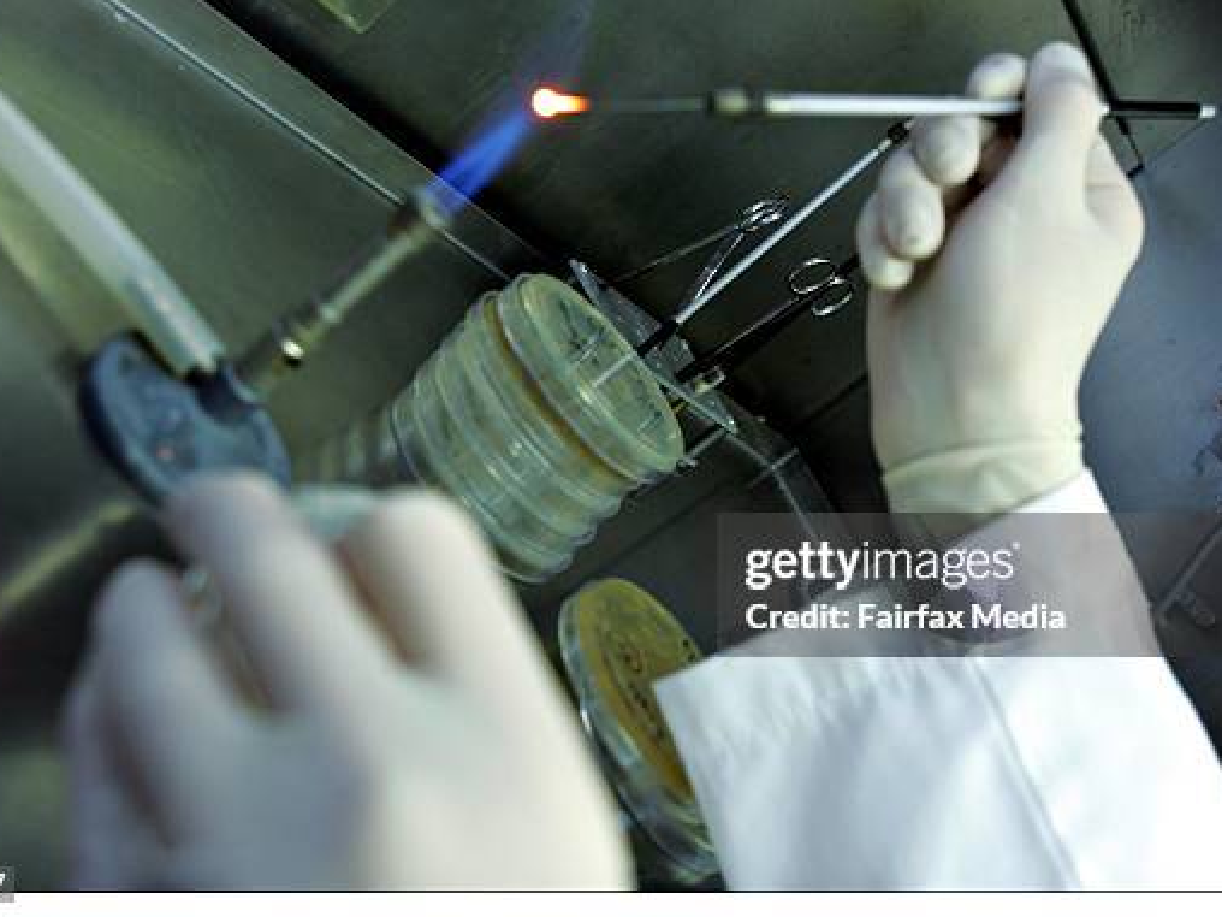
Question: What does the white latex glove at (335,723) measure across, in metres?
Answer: ~0.091 metres.

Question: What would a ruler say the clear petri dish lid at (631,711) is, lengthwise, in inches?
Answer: ~3.9 inches.

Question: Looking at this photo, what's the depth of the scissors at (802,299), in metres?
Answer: ~0.691 metres.

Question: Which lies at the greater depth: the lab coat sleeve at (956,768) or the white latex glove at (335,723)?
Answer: The lab coat sleeve.

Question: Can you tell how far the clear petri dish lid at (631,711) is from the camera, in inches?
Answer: ~24.7 inches.

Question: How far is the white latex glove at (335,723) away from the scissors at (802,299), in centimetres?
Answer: ~29.8 centimetres.

